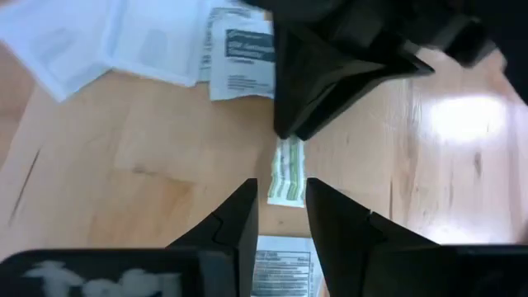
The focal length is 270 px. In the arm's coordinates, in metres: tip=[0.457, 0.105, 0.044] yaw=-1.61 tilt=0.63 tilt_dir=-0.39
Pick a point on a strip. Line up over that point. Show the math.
Strip: at (289, 176)
Going straight down, the gripper lands at: (259, 199)
Gap right in the picture ≈ 0.018 m
Gap up in the picture ≈ 0.014 m
Picture right, in the arm's axes = (cos(yaw), sin(yaw)) = (cos(-1.61), sin(-1.61)) = (-0.039, -0.999)
Picture up, in the arm's axes = (-sin(yaw), cos(yaw)) = (0.999, -0.039)
Move = gap right * picture right + gap up * picture up = 0.018 * (-0.039, -0.999) + 0.014 * (0.999, -0.039) = (0.013, -0.019) m
Target = tip + move = (0.457, 0.105) + (0.013, -0.019) = (0.470, 0.086) m
Distance to move = sqrt(0.013^2 + (-0.019)^2) = 0.023 m
Lined up before moving (within 0.02 m)? 0.023 >= 0.02, so no
